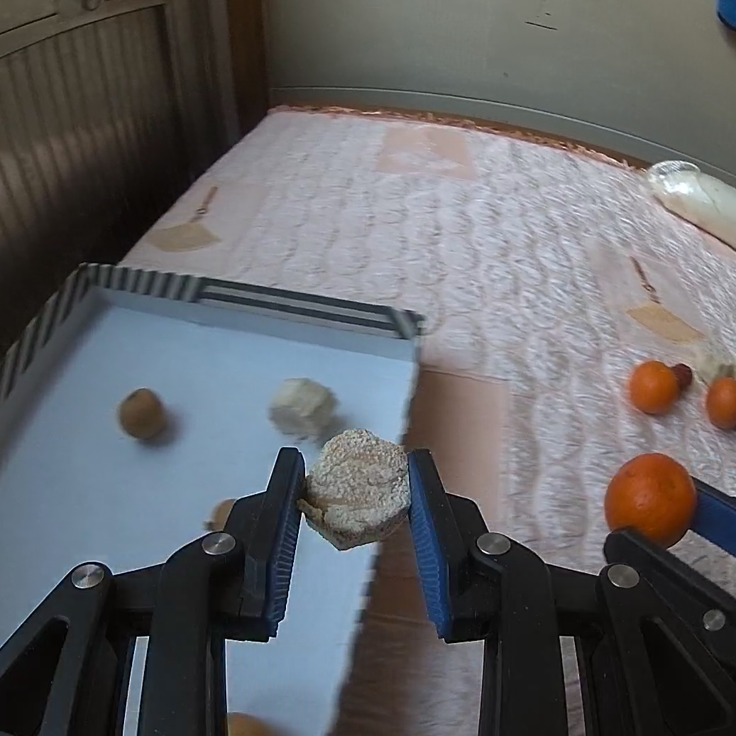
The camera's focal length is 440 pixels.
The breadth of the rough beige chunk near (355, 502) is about 0.03 metres.
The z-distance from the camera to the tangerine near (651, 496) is 0.11 metres.
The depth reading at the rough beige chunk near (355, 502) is 0.11 metres.
